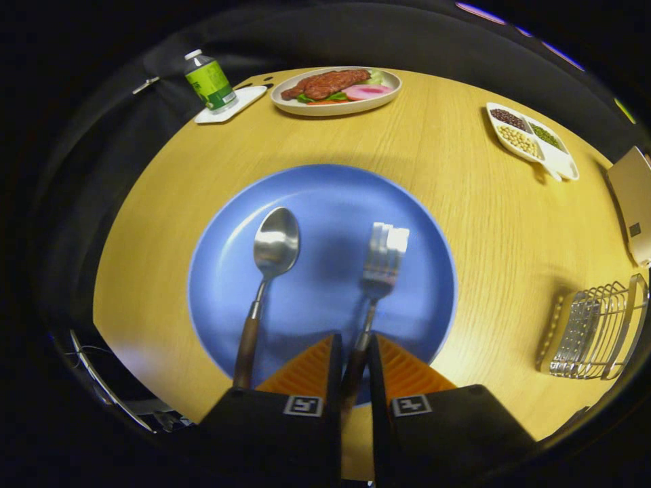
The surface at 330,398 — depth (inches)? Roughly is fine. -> 3
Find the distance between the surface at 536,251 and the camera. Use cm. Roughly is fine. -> 14
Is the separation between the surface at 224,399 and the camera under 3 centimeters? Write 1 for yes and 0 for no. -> 0
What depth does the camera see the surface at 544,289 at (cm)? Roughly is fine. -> 12
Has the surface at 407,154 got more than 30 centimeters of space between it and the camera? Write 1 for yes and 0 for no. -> 0
